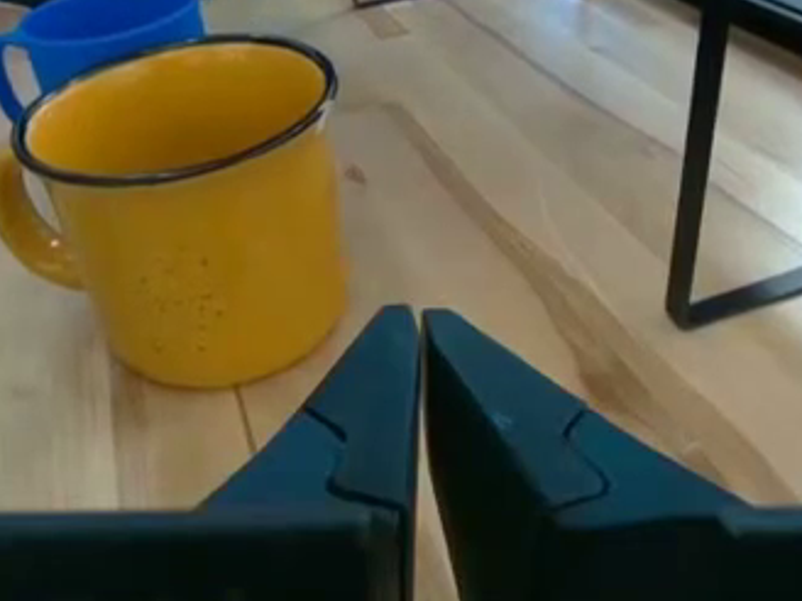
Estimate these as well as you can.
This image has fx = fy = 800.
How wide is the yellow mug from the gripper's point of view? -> Something like 9.9cm.
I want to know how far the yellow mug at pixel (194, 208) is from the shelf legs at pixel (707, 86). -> About 16.4cm.
